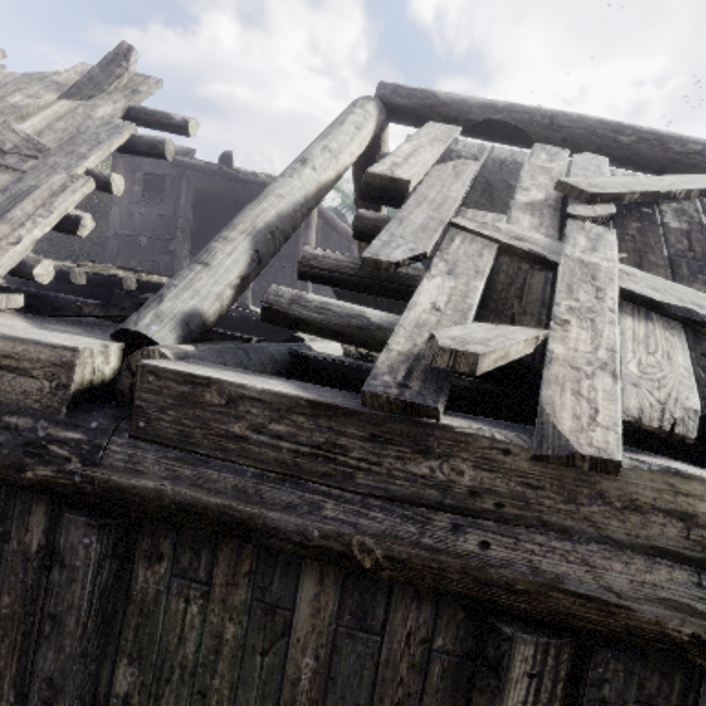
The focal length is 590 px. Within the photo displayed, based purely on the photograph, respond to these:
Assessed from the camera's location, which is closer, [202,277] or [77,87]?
[202,277]

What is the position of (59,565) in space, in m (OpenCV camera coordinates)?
(-1.59, 1.16, 3.07)

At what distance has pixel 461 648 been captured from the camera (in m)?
2.71

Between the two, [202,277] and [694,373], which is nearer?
[694,373]

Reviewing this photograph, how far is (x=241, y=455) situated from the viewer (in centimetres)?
295

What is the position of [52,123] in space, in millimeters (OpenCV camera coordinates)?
(-3333, -2493, 6840)

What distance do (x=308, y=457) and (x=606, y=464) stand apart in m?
1.36

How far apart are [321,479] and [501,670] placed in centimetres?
122

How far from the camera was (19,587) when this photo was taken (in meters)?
3.22

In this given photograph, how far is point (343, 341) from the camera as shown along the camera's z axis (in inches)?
135

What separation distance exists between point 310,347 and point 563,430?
12.3 ft

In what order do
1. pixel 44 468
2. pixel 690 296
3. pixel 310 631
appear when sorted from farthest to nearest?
1. pixel 690 296
2. pixel 44 468
3. pixel 310 631

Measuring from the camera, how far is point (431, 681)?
273 centimetres

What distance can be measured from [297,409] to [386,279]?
134cm

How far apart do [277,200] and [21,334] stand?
247cm

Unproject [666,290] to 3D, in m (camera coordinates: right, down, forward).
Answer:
(1.97, -0.37, 3.75)

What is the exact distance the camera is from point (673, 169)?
6.64 m

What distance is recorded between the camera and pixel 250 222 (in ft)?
15.6

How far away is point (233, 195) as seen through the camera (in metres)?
21.1

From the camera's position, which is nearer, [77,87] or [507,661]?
[507,661]

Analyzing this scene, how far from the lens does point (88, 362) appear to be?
3265 mm

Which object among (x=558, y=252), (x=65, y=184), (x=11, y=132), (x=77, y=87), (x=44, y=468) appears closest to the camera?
(x=44, y=468)

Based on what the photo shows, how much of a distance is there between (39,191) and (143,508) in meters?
3.88
